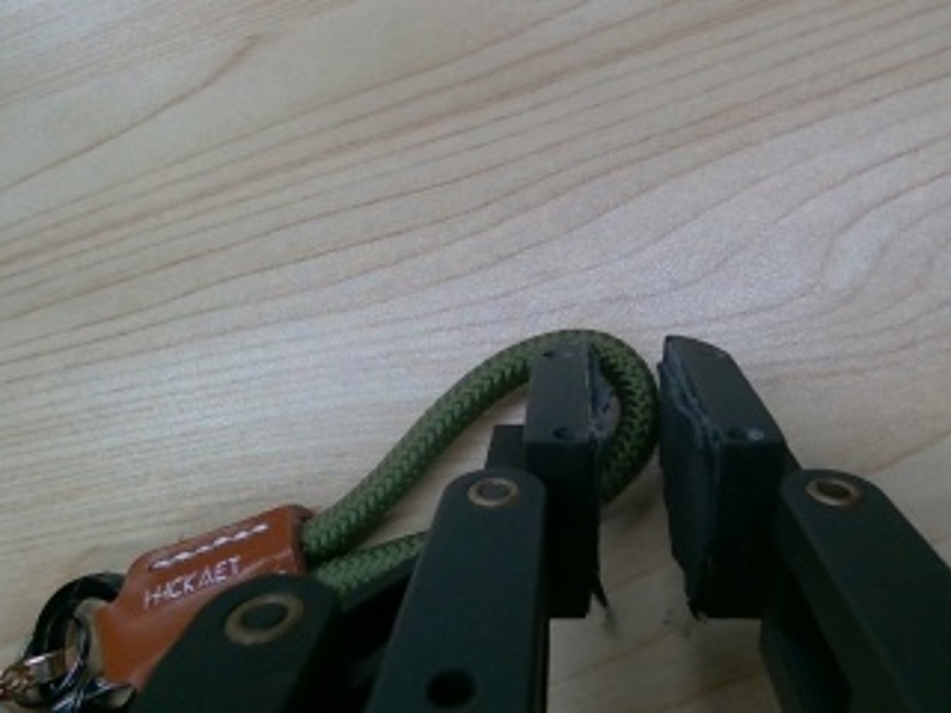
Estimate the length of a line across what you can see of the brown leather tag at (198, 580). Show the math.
True span ≈ 3.9 cm
Edge pixels: (101, 650), (299, 508)
Span in pixels = √((299 - 101)² + (650 - 508)²) = 244 px
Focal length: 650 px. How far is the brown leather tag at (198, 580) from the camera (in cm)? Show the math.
Depth = focal length · true span / span in pixels = 650 · 3.9 / 244 = 10.4 cm
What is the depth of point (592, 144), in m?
0.121
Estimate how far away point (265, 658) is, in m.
0.051
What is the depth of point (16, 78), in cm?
14.1
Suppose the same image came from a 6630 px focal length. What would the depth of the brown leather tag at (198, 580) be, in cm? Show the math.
Depth = focal length · true span / span in pixels = 6630 · 3.9 / 244 = 106.0 cm
